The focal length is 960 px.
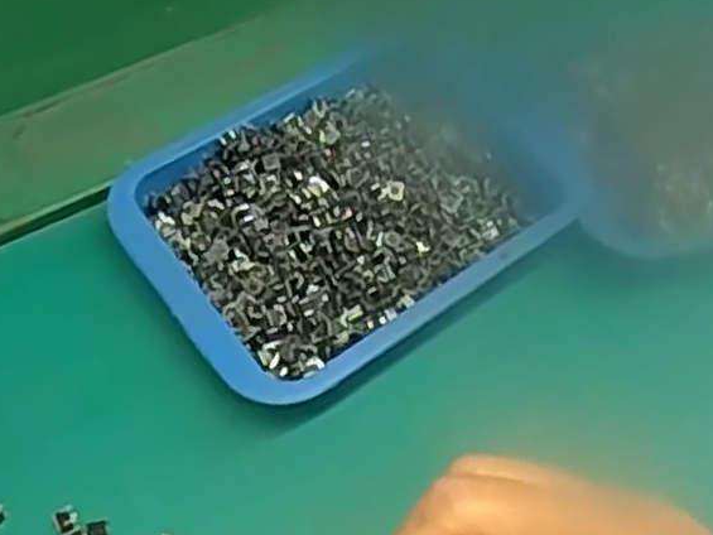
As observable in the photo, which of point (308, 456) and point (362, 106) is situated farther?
point (362, 106)

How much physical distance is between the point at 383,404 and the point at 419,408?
1.3 centimetres

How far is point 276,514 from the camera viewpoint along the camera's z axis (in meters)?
0.314

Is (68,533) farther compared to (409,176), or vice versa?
(409,176)

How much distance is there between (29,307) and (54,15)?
160 mm

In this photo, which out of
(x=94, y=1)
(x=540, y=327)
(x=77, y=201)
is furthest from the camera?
(x=94, y=1)

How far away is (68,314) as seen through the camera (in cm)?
35.1

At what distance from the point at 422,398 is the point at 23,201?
174 mm

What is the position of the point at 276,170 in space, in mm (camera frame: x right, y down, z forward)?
(-30, -37, 366)

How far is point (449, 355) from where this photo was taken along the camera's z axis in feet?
1.087

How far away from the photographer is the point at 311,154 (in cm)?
37.0

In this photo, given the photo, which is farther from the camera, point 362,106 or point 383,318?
point 362,106

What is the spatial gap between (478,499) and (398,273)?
0.156 meters

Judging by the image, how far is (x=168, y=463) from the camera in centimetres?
32.2

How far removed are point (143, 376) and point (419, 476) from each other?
0.339ft

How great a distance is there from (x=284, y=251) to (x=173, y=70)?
11.5 centimetres

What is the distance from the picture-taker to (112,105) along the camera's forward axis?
15.64 inches

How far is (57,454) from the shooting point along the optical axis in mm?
323

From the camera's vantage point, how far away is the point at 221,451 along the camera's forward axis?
1.065ft

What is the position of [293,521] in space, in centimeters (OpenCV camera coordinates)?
(-2.1, 8.3, 31.2)

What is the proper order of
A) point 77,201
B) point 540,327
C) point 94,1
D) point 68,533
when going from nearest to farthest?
point 68,533 → point 540,327 → point 77,201 → point 94,1

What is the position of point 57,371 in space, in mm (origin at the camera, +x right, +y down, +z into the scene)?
(-106, 37, 339)

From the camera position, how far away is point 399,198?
0.357 m
